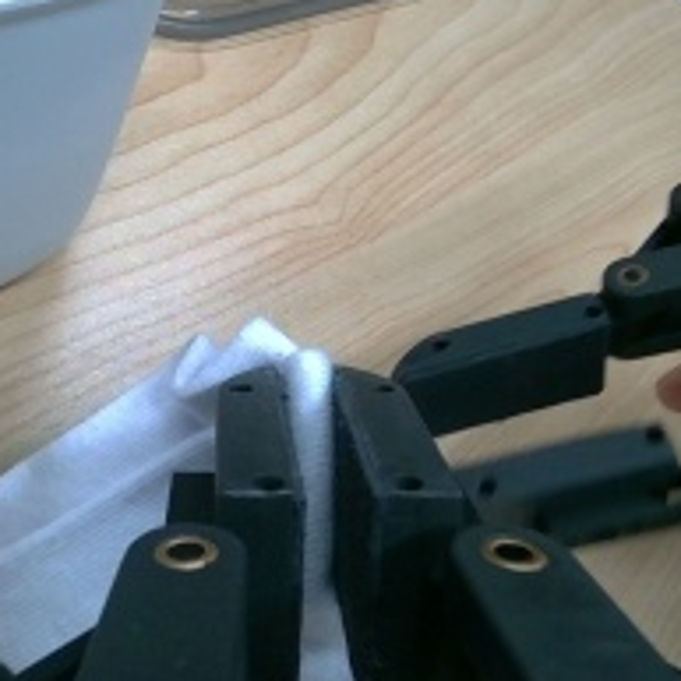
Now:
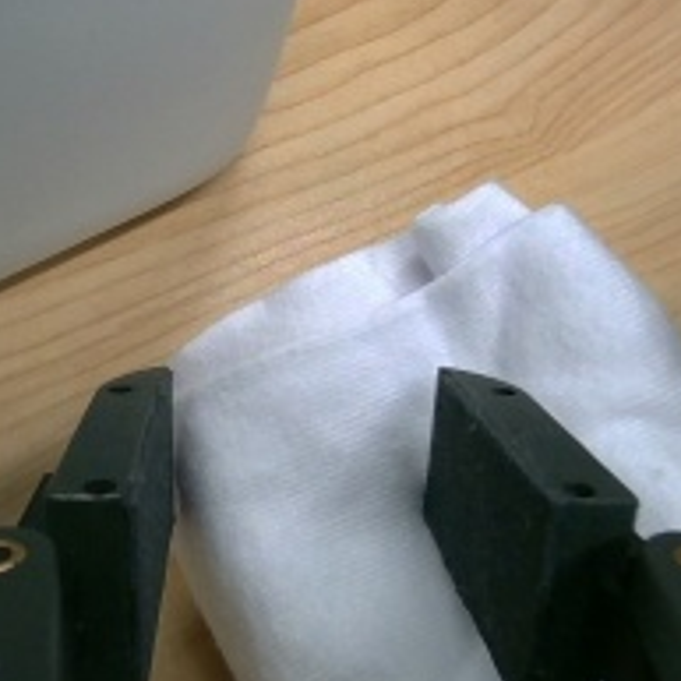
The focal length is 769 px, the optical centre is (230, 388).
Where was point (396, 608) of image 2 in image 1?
hidden
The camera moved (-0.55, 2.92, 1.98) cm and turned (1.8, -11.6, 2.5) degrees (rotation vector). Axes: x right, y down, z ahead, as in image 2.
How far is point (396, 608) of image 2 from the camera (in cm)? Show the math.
Same point in image 1: hidden, so can't triangulate
Estimated depth ≈ 13.0 cm
